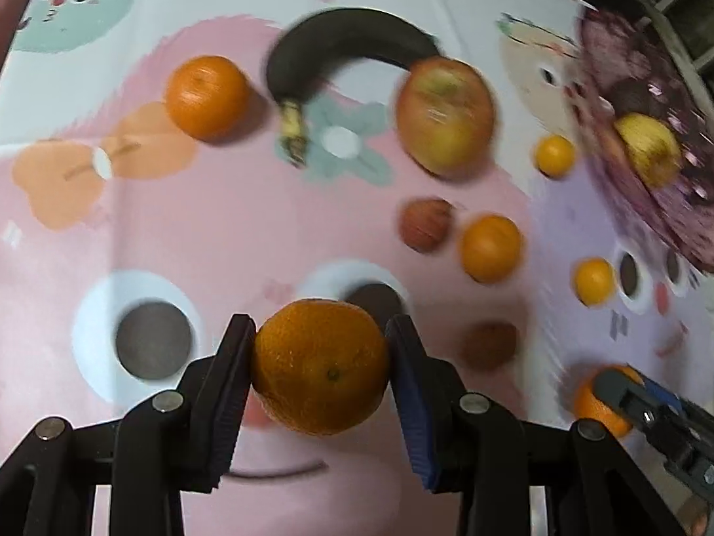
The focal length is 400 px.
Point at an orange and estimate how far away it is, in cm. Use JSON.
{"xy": [322, 355], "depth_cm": 9.5}
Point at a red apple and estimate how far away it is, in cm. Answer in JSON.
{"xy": [446, 107], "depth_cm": 19.8}
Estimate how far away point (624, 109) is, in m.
0.27
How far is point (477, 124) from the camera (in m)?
0.20
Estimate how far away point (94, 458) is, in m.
0.06
